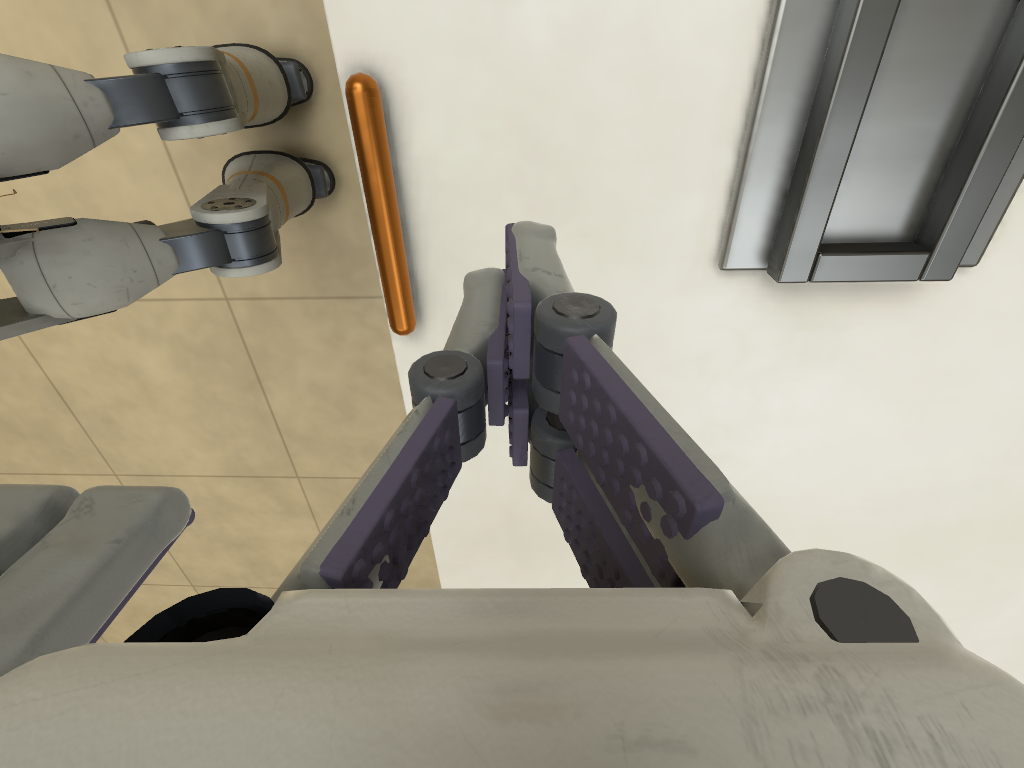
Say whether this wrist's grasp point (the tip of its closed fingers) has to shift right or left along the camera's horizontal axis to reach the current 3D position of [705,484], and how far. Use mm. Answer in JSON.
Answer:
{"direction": "right", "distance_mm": 23}

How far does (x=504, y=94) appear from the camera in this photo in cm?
25.3

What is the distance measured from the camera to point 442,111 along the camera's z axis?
25.9 centimetres

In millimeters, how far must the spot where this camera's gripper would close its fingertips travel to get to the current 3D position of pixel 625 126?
188

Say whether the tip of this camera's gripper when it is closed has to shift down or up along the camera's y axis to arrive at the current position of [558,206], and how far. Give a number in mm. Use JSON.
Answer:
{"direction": "up", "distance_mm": 88}

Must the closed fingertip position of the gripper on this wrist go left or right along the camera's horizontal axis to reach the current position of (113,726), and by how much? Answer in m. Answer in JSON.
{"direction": "left", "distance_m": 0.025}

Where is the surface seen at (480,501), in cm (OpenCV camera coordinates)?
(-2.8, 10.5, 43.1)

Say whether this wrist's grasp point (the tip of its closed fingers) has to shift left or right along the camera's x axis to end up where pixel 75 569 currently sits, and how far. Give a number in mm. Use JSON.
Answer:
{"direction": "left", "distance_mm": 78}

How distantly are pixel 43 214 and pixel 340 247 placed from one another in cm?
65.8

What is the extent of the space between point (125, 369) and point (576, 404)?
5.267 feet

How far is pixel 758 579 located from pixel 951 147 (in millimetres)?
318

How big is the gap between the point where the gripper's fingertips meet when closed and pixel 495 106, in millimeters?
183

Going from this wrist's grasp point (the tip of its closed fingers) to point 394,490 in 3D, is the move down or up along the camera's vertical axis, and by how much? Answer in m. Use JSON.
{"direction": "down", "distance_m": 0.032}

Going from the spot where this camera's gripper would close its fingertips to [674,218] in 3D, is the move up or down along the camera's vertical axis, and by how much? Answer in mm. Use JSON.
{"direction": "up", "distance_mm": 81}

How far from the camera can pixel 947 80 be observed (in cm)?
23.3

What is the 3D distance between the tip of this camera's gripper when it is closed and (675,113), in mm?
197

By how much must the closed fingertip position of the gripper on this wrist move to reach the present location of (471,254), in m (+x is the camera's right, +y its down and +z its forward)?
(-0.025, -0.065, 0.173)

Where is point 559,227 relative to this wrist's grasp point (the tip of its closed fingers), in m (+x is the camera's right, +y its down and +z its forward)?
(0.030, -0.078, 0.161)

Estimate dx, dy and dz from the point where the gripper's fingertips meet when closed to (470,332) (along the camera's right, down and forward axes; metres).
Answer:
(-0.008, 0.005, -0.023)

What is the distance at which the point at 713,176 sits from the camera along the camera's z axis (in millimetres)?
270
